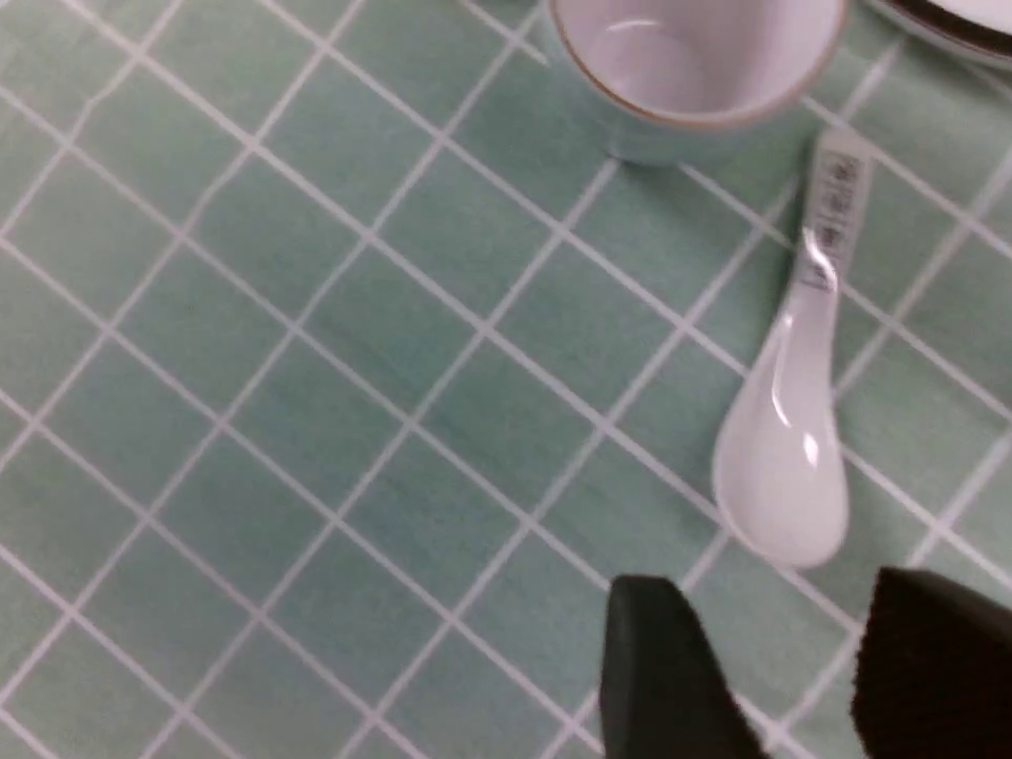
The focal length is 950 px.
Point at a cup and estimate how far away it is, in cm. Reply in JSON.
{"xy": [682, 72], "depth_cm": 30.9}
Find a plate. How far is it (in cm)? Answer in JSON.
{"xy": [973, 40], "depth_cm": 28.4}
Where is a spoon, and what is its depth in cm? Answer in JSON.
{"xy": [780, 491], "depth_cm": 28.2}
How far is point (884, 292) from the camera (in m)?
0.301
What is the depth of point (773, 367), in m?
0.295
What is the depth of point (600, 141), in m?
0.306
